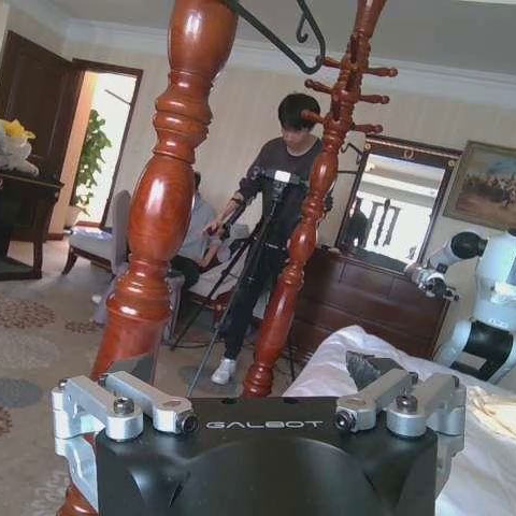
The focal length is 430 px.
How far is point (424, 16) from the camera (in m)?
2.695
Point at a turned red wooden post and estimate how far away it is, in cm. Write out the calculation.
Pixel: (203, 24)
Endpoints: (137, 185), (192, 197)
Span in pixels = √((192 − 137)² + (197 − 185)²) = 56 px
Physical span ≈ 6.9 cm
Depth = focal length × physical span / span in pixels = 430 × 6.9 / 56 = 53.0 cm
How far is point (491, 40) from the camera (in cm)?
275.1
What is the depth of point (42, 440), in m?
1.516
